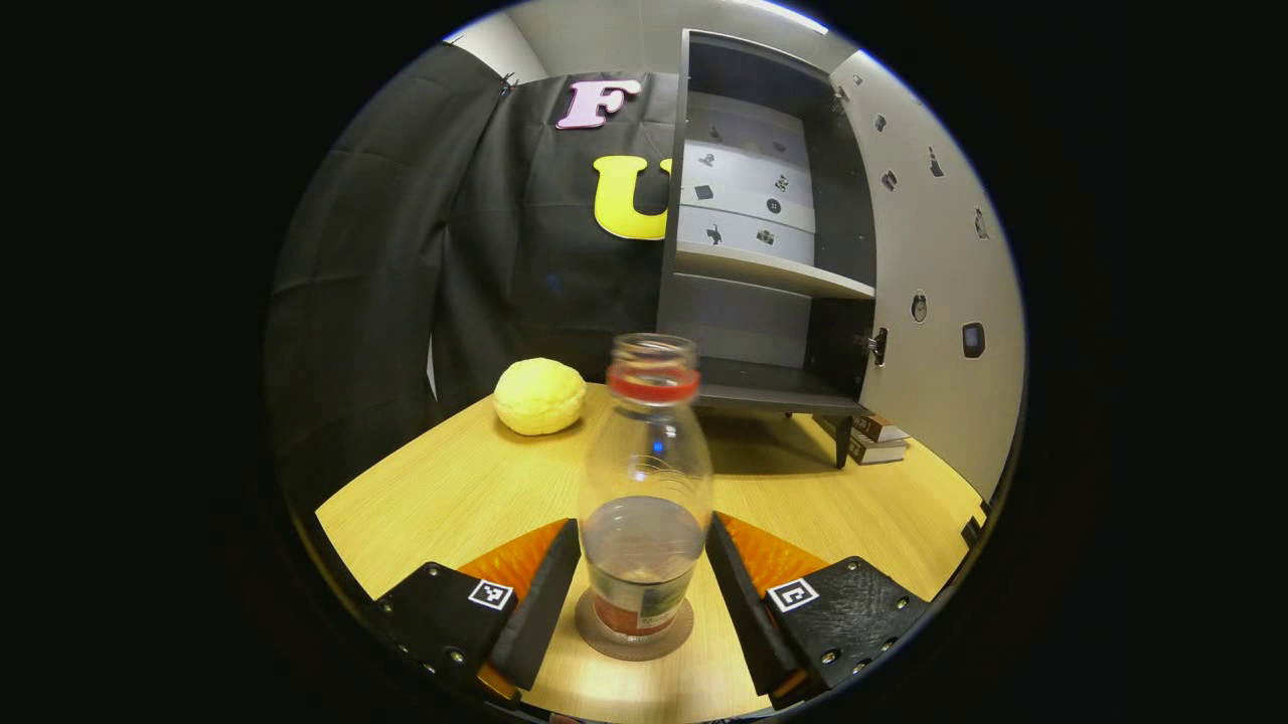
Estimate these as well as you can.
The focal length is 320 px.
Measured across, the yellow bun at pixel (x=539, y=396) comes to 5.9 inches.
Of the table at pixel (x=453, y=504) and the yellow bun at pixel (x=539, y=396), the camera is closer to the table.
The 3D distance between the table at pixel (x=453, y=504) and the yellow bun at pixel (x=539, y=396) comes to 9.0 inches.
